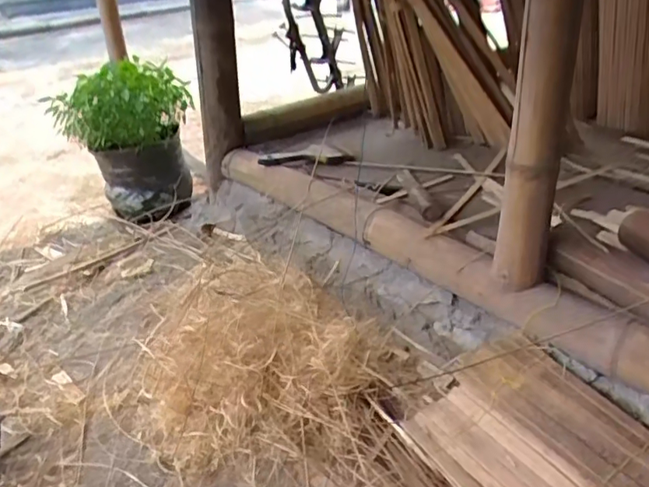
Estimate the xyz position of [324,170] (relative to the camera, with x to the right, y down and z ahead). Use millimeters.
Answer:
(-1, -156, 1216)

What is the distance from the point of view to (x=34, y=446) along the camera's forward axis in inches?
32.30

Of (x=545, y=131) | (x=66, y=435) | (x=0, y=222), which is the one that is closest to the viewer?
(x=545, y=131)

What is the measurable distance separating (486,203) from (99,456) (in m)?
0.761

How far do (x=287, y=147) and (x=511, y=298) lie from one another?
64.6 centimetres

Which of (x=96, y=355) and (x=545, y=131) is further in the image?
(x=96, y=355)

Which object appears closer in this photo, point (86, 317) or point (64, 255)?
point (86, 317)

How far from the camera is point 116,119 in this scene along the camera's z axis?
1.343 meters

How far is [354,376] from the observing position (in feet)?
2.732

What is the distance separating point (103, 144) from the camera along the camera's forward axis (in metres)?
1.381

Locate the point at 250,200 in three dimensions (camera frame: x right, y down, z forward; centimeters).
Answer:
(-16.4, -9.6, 126.2)

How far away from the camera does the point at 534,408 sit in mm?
703

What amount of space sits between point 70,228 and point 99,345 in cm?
59.2

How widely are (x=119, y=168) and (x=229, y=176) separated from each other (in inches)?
11.58

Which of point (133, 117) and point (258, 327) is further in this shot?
point (133, 117)

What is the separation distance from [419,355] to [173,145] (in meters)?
0.863

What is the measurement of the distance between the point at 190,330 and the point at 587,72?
3.762 feet

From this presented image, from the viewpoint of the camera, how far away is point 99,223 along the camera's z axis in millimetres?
1496

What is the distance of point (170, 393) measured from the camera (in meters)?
0.811

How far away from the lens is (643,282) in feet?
2.380

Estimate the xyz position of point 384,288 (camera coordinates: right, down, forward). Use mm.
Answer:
(108, 80, 1012)

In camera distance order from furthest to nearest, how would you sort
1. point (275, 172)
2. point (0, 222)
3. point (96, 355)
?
1. point (0, 222)
2. point (275, 172)
3. point (96, 355)

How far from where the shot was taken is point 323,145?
130.2cm
